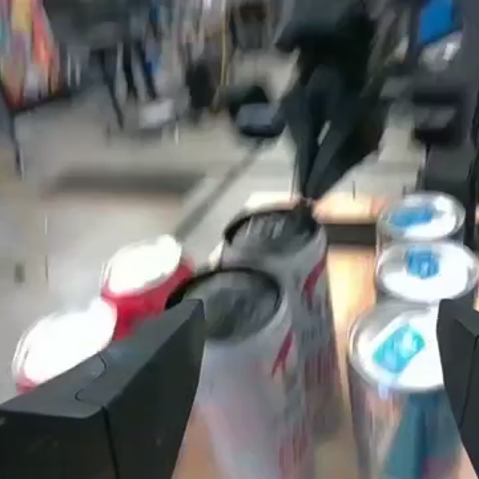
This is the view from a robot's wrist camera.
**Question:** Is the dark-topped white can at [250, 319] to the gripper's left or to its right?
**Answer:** left

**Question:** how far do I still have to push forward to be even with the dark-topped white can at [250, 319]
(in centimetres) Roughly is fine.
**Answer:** 6

